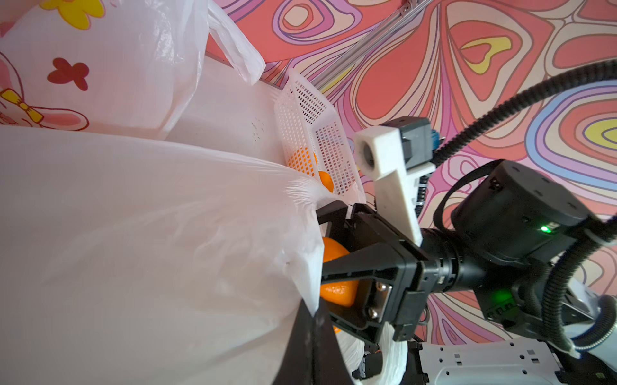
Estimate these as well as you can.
- I want to know how far the orange at (x=337, y=293) is from the camera.
a) 10.4cm
b) 23.4cm
c) 15.6cm
- c
- I need the actual distance from the point at (x=496, y=261) to the point at (x=459, y=269), not the on-screen one. In cm, please.
- 2.7cm.
- nearer the camera? the point at (x=459, y=269) or the point at (x=442, y=149)
a) the point at (x=442, y=149)
b) the point at (x=459, y=269)
- a
- Depth check: which is nearer the camera, the point at (x=414, y=126) or the point at (x=216, y=12)?
a) the point at (x=414, y=126)
b) the point at (x=216, y=12)
- a
- distance camera the point at (x=328, y=161)
a) 44.9cm
b) 72.3cm
- b
- What's the camera depth reading for the point at (x=123, y=33)?
a) 3.7cm
b) 6.2cm
c) 17.5cm
d) 10.4cm
- c
